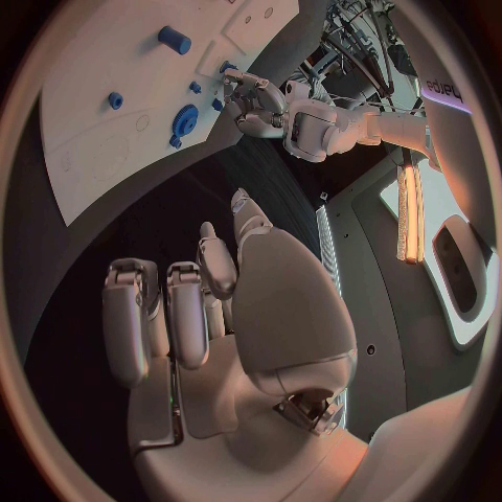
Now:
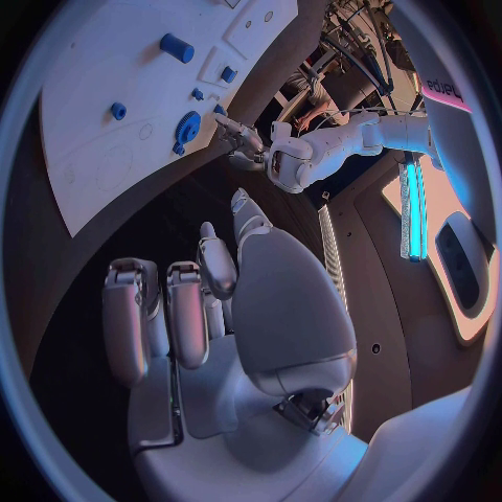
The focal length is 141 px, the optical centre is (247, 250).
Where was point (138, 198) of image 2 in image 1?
[134, 190]
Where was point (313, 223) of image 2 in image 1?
[311, 224]
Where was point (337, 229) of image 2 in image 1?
[334, 231]
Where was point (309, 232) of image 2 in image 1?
[306, 234]
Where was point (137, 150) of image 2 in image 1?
[133, 140]
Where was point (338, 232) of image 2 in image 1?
[335, 234]
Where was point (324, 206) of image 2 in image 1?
[322, 207]
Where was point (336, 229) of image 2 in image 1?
[333, 231]
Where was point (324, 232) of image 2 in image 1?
[322, 234]
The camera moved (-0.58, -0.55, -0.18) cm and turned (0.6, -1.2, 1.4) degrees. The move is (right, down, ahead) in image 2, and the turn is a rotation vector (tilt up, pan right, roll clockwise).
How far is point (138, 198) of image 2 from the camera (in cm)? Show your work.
Same point in image 1: (134, 190)
Lens distortion: too large to triangulate
Estimated depth ≈ 24.5 cm
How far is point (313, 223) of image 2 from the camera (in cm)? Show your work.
Same point in image 1: (311, 224)
Lens distortion: too large to triangulate
Estimated depth ≈ 227.9 cm
